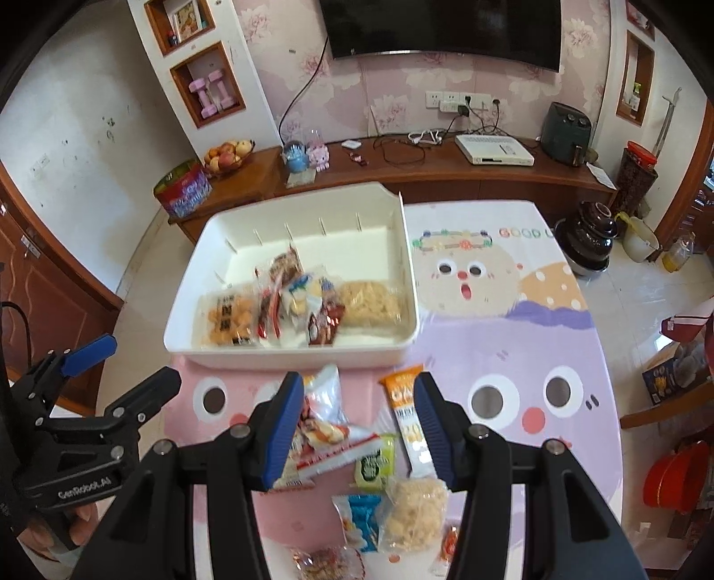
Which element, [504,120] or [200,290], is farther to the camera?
[504,120]

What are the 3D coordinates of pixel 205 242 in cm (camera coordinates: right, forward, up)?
(-24.7, 38.2, 10.4)

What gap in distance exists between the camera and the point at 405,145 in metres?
1.111

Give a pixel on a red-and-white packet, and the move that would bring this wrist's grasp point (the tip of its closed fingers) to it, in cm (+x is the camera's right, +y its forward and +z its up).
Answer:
(326, 435), offset (-3.0, 10.0, -8.1)

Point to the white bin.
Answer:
(404,272)

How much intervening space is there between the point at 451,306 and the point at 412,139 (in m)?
1.132

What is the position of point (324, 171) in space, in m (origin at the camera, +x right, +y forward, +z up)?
(-0.147, 1.084, 0.593)

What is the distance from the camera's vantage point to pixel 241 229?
42.5 cm

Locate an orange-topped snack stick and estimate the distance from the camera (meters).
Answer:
[408,417], 0.268 meters

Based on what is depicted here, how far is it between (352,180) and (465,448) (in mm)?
1095

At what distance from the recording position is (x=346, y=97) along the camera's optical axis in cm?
100.3

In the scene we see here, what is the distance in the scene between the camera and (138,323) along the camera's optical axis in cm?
134.4

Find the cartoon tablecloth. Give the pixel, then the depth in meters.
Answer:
(513,339), 0.306 meters

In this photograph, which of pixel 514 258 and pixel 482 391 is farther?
pixel 514 258

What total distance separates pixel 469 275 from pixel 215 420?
0.410m

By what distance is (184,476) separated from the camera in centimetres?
6.2

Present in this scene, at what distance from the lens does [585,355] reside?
0.887 feet

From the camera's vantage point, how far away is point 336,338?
343 millimetres

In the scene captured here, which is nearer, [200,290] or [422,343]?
[422,343]

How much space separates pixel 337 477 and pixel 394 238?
0.341m

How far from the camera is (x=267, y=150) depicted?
1.096 m
